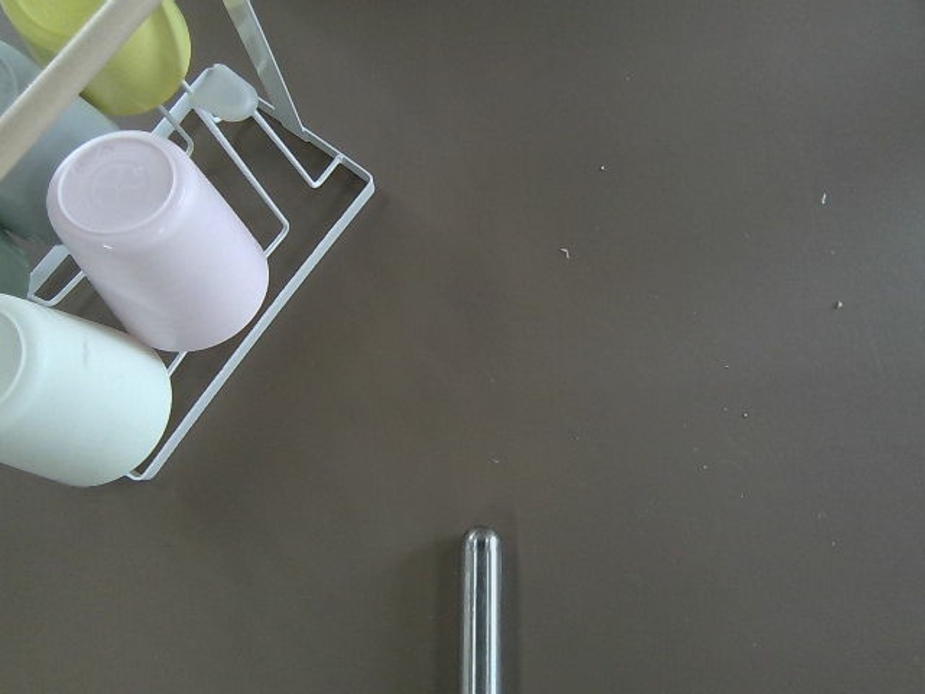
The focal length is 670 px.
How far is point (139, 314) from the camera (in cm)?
29.3
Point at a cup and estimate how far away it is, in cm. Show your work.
Location: (155, 237)
Endpoints: (84, 146), (230, 336)
Apparent size = √((230 − 84)² + (336 − 146)²) = 240 px
True size ≈ 10.0 cm
Depth = focal length × true size ÷ apparent size = 670 × 10.0 ÷ 240 = 27.9 cm
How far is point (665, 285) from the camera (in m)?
0.429
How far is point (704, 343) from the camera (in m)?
0.423
